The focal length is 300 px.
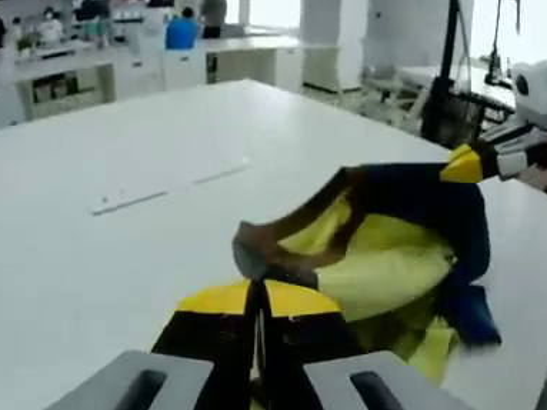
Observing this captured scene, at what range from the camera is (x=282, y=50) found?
2.739 m

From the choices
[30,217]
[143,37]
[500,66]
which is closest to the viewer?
[30,217]

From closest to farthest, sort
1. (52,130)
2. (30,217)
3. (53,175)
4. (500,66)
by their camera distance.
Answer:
(30,217), (53,175), (52,130), (500,66)

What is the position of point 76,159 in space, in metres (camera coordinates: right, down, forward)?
(-0.409, -0.081, 0.530)

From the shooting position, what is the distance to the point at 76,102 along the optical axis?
137.46 inches

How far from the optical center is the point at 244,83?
112.3 cm

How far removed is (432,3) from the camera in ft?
10.692

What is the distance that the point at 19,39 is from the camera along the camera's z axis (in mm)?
3231

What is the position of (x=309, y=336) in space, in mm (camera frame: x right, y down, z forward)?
(10, 37, 80)

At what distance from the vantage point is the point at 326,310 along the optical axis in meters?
0.094

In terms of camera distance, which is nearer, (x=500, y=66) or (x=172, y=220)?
(x=172, y=220)

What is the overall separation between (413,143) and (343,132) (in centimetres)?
18.3

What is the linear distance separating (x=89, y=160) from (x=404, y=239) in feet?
1.878

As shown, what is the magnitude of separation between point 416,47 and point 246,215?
15.069 feet

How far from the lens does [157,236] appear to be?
37.6 cm

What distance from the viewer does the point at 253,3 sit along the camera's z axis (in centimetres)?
475.0

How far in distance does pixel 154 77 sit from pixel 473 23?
417.1 cm

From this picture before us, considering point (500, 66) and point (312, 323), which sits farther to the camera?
point (500, 66)

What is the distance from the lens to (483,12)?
9.189ft

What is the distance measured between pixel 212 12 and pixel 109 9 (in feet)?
7.607

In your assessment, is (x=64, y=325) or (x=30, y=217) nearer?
(x=64, y=325)

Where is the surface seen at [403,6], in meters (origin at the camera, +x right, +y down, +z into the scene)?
(2.061, -2.904, 3.573)

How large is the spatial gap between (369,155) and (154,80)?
202.5cm
